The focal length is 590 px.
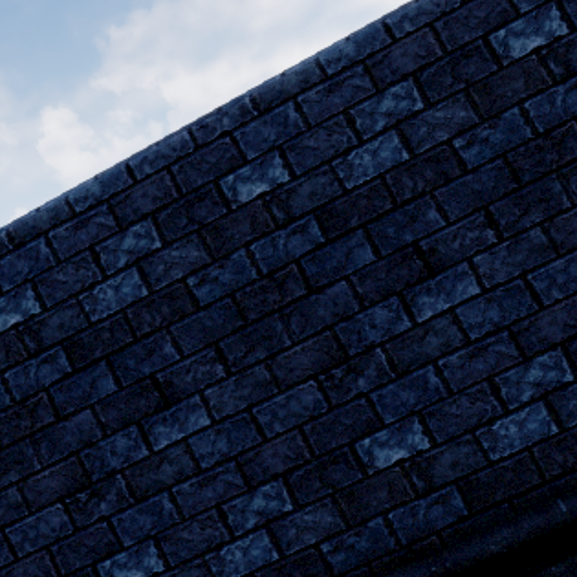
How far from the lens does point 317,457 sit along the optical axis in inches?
121

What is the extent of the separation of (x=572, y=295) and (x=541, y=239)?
12.1 inches

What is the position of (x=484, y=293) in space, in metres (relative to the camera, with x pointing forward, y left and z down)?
(3.00, -0.94, 0.01)

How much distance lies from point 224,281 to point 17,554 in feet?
6.11

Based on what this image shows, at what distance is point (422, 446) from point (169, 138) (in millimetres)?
2033

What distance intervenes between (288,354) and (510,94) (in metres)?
1.69

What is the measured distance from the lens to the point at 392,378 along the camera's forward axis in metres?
3.03

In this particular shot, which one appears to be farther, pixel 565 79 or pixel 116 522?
pixel 116 522

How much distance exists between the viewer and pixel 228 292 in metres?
3.04

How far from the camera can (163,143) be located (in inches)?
119

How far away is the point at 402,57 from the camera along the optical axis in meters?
2.94

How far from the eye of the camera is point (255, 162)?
2994 millimetres

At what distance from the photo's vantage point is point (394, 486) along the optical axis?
3.07 meters

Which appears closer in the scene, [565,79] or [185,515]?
[565,79]

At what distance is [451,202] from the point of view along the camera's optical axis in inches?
117

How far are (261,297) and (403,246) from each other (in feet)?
2.51

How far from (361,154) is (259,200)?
0.57 metres

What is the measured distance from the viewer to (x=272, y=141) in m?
2.98

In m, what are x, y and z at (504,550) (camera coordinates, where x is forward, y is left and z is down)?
(3.02, -1.01, 1.23)

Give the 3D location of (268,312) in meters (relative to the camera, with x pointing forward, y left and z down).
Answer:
(3.04, 0.12, 0.11)
